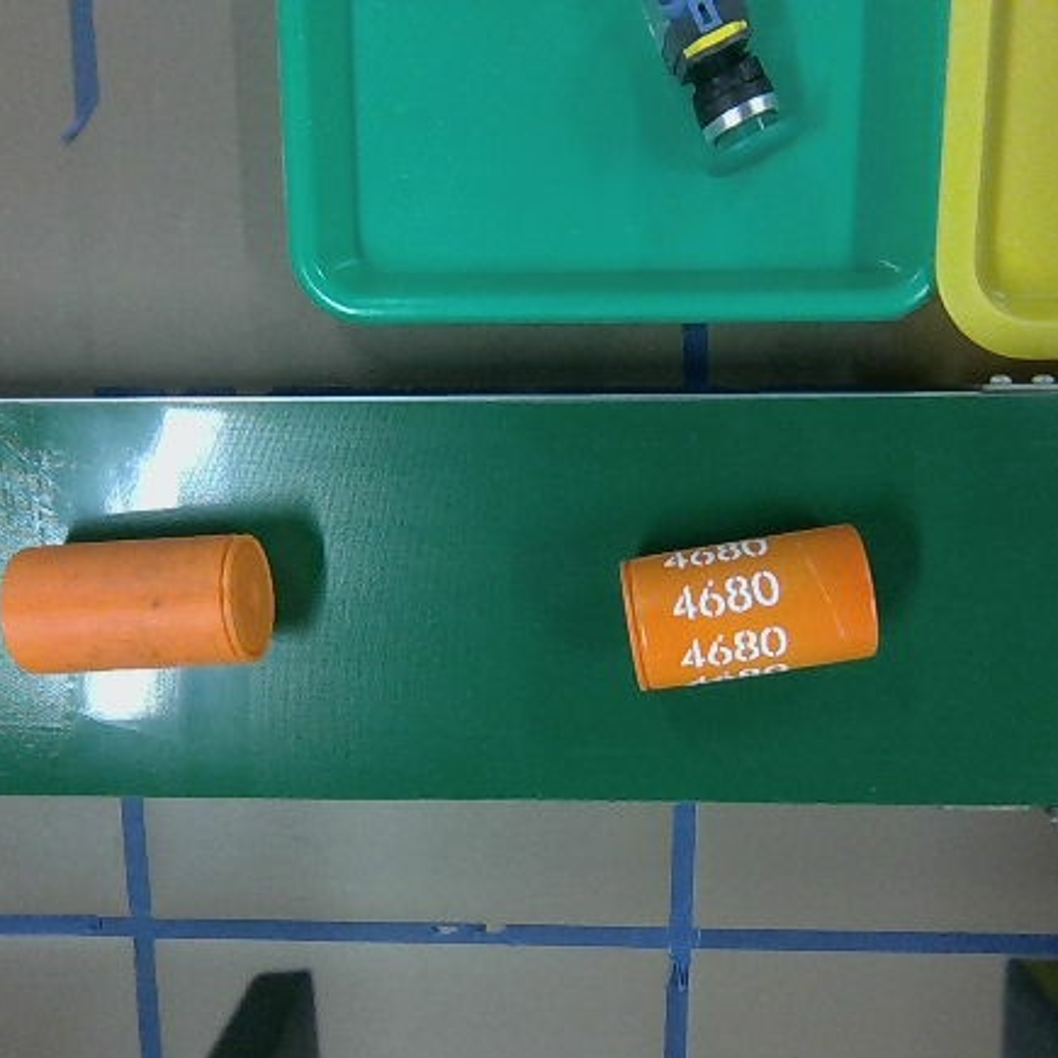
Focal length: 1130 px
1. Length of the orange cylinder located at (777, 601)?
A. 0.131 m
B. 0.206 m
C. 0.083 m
C. 0.083 m
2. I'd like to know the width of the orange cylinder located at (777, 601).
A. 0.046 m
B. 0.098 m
A. 0.046 m
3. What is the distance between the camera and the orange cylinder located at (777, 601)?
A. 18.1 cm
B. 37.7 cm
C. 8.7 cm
B. 37.7 cm
